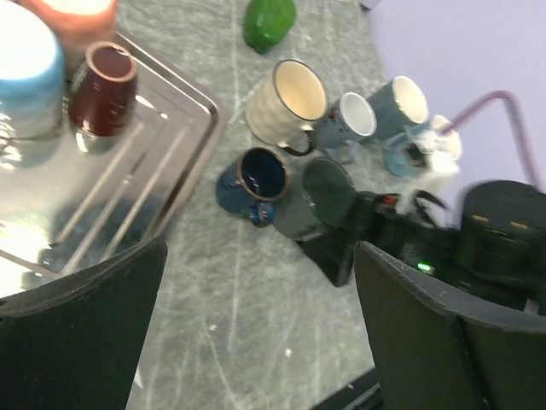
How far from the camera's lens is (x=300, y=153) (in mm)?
453

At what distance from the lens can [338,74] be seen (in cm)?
63.3

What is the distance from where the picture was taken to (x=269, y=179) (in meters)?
0.40

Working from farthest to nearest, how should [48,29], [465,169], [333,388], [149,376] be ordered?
[465,169], [333,388], [149,376], [48,29]

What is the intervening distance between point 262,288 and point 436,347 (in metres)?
0.36

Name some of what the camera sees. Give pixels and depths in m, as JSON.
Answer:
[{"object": "navy mug", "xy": [260, 175], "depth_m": 0.413}]

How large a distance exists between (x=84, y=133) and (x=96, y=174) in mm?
48

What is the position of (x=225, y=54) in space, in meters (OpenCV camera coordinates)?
(-0.069, -0.228, 0.496)

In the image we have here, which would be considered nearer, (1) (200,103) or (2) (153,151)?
(2) (153,151)

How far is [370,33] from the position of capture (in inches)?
29.19

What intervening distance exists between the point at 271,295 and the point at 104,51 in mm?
321

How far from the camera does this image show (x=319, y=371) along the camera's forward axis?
0.43m

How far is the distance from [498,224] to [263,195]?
247mm

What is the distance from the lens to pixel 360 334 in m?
0.49

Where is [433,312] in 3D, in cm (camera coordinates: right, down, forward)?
(3.7, 2.4, 7.6)

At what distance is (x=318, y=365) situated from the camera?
434mm

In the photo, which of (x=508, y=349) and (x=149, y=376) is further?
(x=149, y=376)

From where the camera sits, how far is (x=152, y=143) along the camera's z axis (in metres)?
0.39
